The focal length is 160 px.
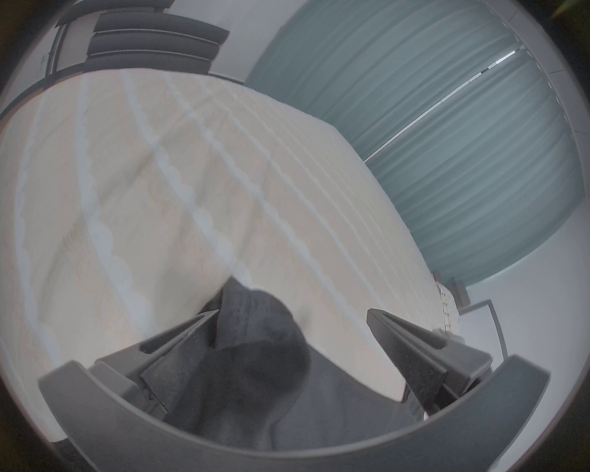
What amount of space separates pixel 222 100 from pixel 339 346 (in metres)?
0.446

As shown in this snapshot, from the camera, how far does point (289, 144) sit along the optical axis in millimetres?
317

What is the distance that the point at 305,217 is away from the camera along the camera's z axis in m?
0.224

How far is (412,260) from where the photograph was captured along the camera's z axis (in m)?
0.610

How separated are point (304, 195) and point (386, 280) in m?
0.259

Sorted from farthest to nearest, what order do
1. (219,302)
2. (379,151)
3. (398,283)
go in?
(379,151), (398,283), (219,302)

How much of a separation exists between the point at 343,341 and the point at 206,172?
0.812 feet

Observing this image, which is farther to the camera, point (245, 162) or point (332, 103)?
point (332, 103)

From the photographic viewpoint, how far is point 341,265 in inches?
9.07

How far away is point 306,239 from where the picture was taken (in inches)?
8.06

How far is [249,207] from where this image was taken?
166 mm

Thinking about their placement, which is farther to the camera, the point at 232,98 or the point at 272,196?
the point at 232,98

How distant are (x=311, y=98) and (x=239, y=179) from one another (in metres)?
1.621

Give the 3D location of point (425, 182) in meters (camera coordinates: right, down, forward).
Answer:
(1.033, -0.429, 1.003)

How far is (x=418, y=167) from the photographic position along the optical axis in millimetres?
988

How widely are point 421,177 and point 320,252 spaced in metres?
1.343

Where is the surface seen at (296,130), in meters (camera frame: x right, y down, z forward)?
(0.006, -0.296, 0.398)

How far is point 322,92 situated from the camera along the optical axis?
3.711 ft

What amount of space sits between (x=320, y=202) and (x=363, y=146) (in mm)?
1260

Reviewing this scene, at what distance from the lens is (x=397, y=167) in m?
1.085

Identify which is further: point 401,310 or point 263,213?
point 401,310

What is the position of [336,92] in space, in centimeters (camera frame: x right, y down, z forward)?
(36.6, -125.5, 107.0)

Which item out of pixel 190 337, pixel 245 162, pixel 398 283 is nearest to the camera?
pixel 190 337
